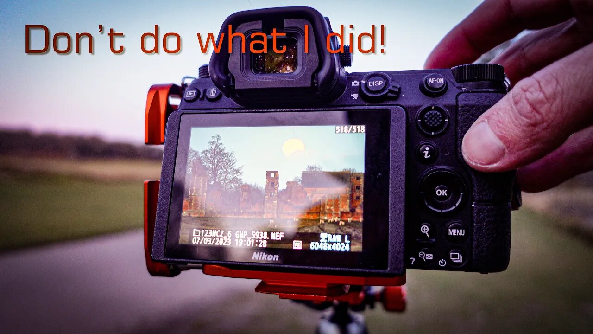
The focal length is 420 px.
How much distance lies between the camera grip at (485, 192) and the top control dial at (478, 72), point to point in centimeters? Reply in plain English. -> Taking depth into account, the camera grip at (485, 192) and the top control dial at (478, 72) are 4.4 cm apart.
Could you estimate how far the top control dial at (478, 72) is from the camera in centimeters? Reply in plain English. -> In this image, the depth of the top control dial at (478, 72) is roughly 15.5 cm.
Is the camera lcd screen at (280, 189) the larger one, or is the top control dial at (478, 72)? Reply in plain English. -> Of the two objects, the camera lcd screen at (280, 189) and the top control dial at (478, 72), the larger is the camera lcd screen.
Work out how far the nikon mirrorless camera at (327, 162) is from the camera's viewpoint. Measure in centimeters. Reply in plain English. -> The camera is separated from the nikon mirrorless camera at (327, 162) by 15.2 cm.
